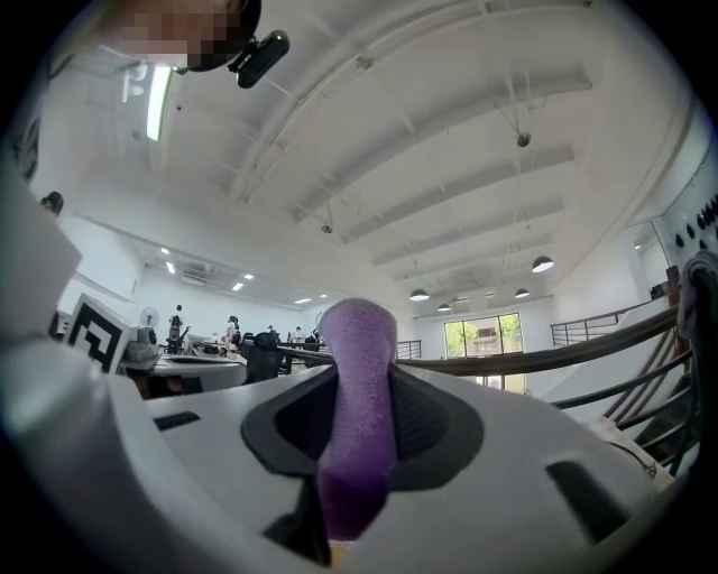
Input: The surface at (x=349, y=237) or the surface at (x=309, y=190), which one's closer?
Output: surface at (x=309, y=190)
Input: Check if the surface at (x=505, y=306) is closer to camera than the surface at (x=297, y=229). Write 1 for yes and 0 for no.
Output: 0
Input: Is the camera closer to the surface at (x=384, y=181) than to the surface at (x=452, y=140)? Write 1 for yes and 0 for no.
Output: 0
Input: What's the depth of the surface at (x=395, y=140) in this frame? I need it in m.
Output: 2.05
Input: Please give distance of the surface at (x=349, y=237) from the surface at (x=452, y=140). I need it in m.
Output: 3.09
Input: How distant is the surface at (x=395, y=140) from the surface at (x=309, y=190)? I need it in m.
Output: 1.78
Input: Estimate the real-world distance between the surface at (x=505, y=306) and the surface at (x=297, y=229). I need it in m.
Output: 7.38
